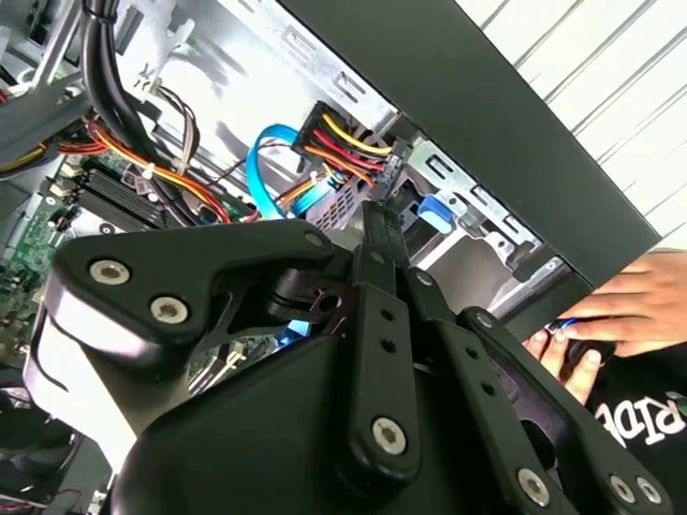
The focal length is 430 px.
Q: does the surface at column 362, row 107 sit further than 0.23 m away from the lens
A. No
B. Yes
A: A
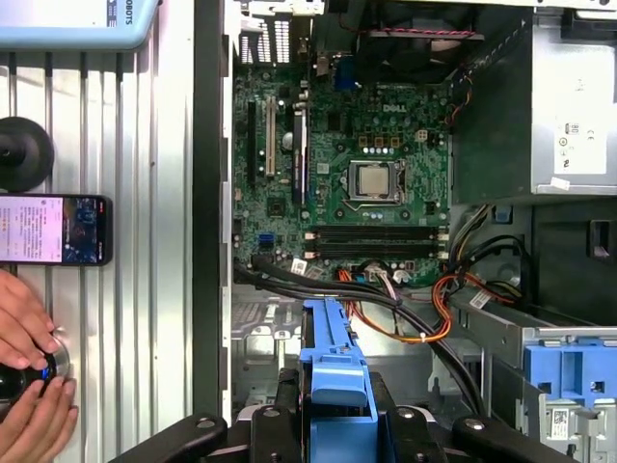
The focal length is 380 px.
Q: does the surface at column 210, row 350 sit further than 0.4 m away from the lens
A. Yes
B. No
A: B
